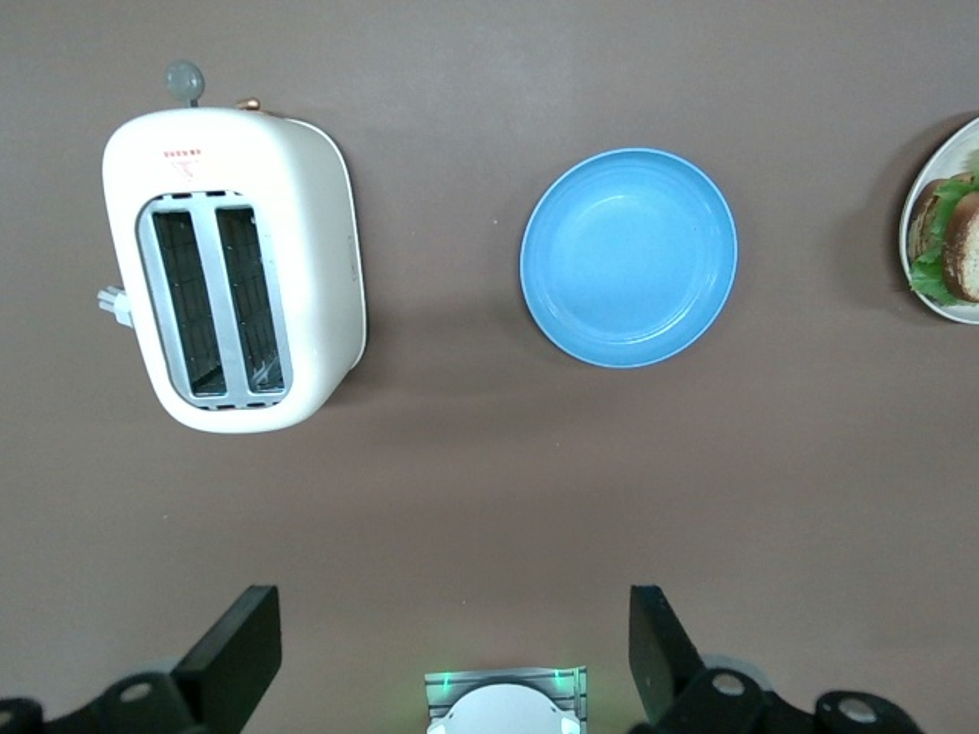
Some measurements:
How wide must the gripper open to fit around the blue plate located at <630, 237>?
Something like 19.5 cm.
